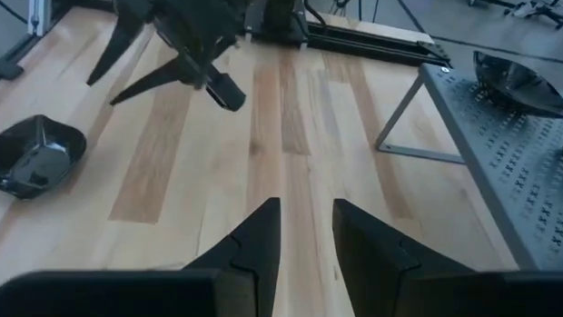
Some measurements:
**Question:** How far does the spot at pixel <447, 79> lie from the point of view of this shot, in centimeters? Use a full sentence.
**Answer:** From where the picture was taken, the spot at pixel <447, 79> is about 33.0 cm away.

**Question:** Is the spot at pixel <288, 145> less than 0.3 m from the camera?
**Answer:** No

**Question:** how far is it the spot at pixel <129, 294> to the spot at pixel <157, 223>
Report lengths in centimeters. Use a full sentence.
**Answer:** From the spot at pixel <129, 294> to the spot at pixel <157, 223> it is 28.6 cm.

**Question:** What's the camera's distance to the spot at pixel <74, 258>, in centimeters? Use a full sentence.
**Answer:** The estimated depth of the spot at pixel <74, 258> from the camera is 26.0 cm.

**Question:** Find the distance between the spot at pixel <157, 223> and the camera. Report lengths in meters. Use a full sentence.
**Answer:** The depth of the spot at pixel <157, 223> is 0.297 m.

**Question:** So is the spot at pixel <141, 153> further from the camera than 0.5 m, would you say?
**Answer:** No

